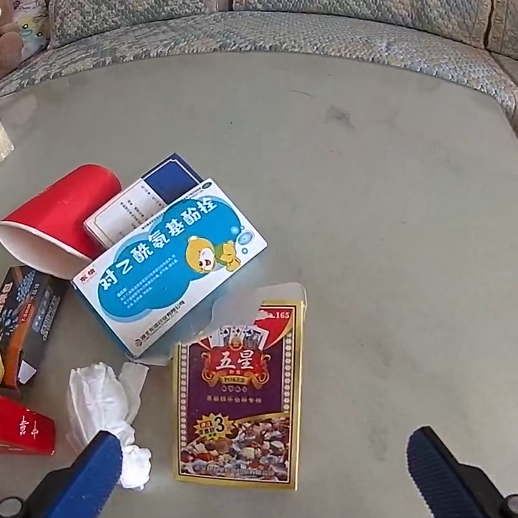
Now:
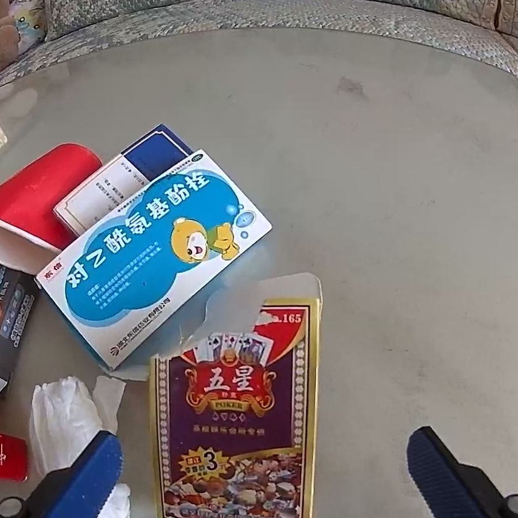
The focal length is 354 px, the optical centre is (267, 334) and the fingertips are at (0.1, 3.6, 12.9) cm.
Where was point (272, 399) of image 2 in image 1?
[267, 375]
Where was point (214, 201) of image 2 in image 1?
[221, 223]
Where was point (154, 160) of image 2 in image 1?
[169, 185]
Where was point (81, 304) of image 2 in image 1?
[111, 303]
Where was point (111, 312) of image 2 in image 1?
[136, 311]
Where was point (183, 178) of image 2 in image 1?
[196, 203]
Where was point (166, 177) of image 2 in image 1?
[181, 201]
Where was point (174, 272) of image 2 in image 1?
[188, 280]
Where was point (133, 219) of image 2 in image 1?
[155, 236]
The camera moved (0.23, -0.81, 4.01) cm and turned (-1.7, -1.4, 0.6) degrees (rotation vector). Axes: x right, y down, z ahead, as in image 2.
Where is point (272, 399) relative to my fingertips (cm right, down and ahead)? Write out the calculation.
In image 1: (267, 375)
Lens distortion: small
With the camera's turn undone = (267, 375) rotated by (1.7, 1.4, -0.6) degrees = (276, 364)
Parallax in y = 364 - 399 = -35 px
Pixels from centre = 364 - 334 = 30 px
Depth = (focal length · move down - pixels from centre · move ahead) / parallax = (354 · (-0.81) - 30 · 4.01) / (-35) = (-286.74 - 120.3) / (-35) = -407.04 / (-35) = 11.6 cm
Right of the camera = (x - centre x) · depth / focal length = (272 - 267) · 11.6 / 354 = 0.2 cm
Down from the camera = (y - centre y) · depth / focal length = (399 - 334) · 11.6 / 354 = 2.1 cm
Offset = (right, down, depth) - fingertips = (0.2, 2.1, 11.6) - (0.1, 3.6, 12.9) = (0.1, -1.5, -1.3) cm
Between the fingers? maybe
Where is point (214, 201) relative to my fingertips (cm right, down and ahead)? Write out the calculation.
In image 1: (221, 223)
Lens distortion: small
With the camera's turn undone = (221, 223) rotated by (1.7, 1.4, -0.6) degrees = (228, 212)
Parallax in x = 228 - 214 = 14 px
Pixels from centre = 228 - 267 = -39 px
Depth = (focal length · move right - pixels from centre · move ahead) / parallax = (354 · 0.23 - (-39) · 4.01) / 14 = (81.42 - (-156.39)) / 14 = 237.81 / 14 = 17.0 cm
Right of the camera ≈ -2.7 cm
Down from the camera ≈ -6.8 cm
Offset = (right, down, depth) - fingertips = (-2.7, -6.8, 17.0) - (0.1, 3.6, 12.9) = (-2.8, -10.4, 4.1) cm
Between the fingers? no
